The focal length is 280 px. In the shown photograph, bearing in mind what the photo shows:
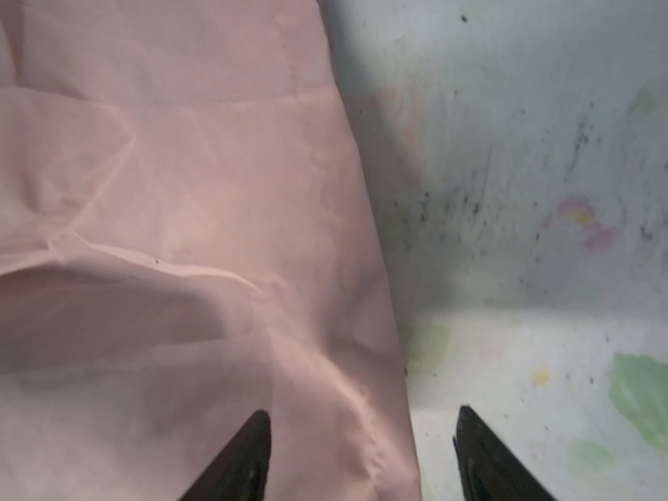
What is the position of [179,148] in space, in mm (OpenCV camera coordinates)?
(-68, -42, 135)

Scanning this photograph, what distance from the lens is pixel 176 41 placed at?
0.432 feet

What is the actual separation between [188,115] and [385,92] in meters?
0.087

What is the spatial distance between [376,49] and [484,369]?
5.78 inches

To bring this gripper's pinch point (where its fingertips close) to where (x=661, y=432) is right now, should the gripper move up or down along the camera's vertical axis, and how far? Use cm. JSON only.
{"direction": "down", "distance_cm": 2.6}

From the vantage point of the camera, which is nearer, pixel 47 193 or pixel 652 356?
pixel 652 356

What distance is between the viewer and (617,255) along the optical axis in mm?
110

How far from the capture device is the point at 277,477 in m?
0.120

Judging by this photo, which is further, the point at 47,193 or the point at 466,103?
the point at 47,193

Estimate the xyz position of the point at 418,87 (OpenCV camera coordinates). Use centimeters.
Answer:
(3.7, -6.5, 12.1)

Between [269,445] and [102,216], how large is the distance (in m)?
0.127

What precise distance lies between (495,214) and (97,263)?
190 millimetres

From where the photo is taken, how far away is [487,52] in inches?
4.42

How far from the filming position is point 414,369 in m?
0.141

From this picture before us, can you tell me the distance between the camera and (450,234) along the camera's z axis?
0.127 m

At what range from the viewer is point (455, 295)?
13.0 centimetres

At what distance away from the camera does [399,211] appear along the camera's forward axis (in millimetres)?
131

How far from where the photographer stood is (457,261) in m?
0.128

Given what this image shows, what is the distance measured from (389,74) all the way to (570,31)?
7.0cm

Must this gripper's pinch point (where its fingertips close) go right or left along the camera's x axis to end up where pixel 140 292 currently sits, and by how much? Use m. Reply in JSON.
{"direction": "left", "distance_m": 0.098}

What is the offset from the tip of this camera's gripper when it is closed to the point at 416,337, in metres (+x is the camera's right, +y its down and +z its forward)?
(0.035, -0.012, 0.046)

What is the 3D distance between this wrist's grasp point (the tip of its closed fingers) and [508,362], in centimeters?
8.6

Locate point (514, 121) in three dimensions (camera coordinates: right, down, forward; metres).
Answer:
(0.076, -0.050, 0.113)

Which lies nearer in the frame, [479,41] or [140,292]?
[479,41]

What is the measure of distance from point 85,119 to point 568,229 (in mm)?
220
